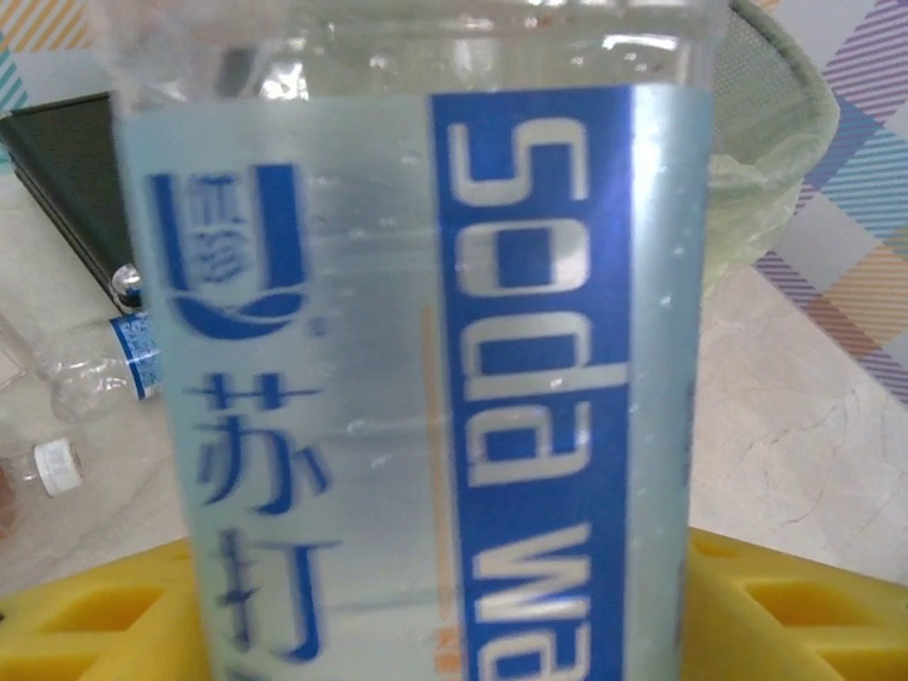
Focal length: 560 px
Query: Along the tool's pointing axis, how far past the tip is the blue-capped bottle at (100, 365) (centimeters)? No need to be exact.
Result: 24 centimeters
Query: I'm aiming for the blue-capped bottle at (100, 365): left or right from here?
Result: left
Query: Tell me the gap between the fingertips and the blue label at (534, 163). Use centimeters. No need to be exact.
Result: 7 centimeters
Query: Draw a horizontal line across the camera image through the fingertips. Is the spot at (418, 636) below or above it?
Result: below
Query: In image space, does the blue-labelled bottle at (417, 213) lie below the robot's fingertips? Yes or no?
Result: no
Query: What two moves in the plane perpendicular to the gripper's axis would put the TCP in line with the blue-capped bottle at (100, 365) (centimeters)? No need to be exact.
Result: left by 22 centimeters; down by 9 centimeters
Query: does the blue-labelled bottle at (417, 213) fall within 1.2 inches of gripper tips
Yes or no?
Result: no
